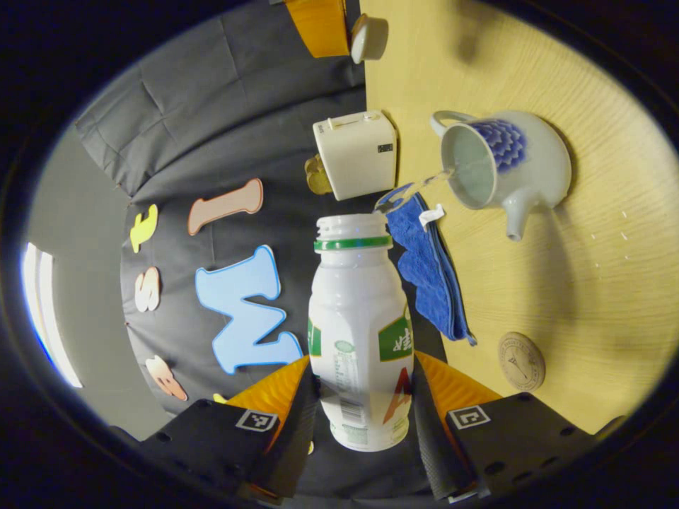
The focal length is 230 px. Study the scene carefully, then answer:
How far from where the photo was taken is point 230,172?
67.0cm

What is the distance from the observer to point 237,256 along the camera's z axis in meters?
0.60

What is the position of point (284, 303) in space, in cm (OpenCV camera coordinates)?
(-14.2, 14.2, 55.6)

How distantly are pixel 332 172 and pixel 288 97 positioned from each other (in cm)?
40.0

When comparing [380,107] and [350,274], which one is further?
[380,107]

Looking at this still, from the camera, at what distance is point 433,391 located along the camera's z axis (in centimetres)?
8.3

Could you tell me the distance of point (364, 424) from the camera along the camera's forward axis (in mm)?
95

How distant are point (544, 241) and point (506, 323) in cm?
15.4

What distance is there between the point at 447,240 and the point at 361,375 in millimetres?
339

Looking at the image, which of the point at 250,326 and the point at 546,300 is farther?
the point at 250,326

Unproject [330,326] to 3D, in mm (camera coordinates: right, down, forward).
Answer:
(-4, 37, 97)

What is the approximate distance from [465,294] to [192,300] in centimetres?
73.8

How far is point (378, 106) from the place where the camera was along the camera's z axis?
1.457 feet

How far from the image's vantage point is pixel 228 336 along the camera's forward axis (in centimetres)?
55.6

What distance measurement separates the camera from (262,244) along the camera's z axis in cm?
59.4

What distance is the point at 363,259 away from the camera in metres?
0.10

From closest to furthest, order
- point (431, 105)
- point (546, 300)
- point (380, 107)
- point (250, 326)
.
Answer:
point (546, 300) → point (431, 105) → point (380, 107) → point (250, 326)

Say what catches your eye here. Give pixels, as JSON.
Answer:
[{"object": "lid", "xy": [369, 37]}, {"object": "round coaster", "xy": [521, 362]}, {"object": "open white-and-blue teapot", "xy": [514, 166]}, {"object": "wooden table", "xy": [612, 283]}, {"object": "white plastic water bottle", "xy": [358, 319]}]
